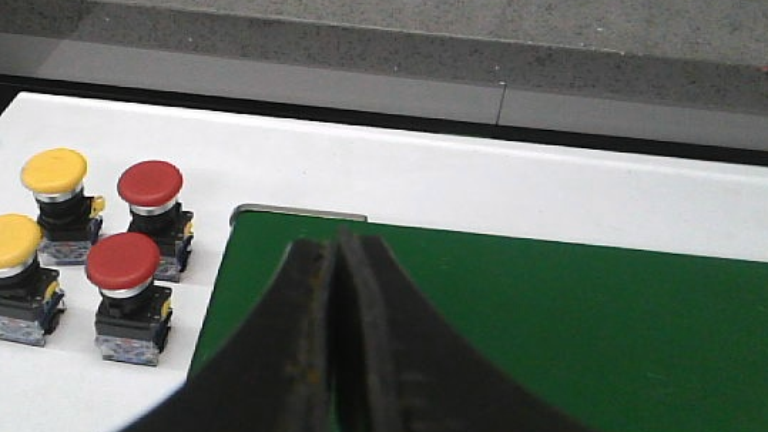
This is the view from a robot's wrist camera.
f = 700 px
Question: Is the measured width of the yellow cap at pixel (56, 170) above 0.017 m? True or false?
Answer: True

Question: Is the yellow cap at pixel (56, 170) located up or down from the red button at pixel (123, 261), as seen in the picture?
Answer: Up

Question: Is the red button too wide for a 0.05 m grip? True or false?
Answer: False

Question: Considering only horizontal position, should the red button be moved right or left to be centred in the frame?
Answer: Right

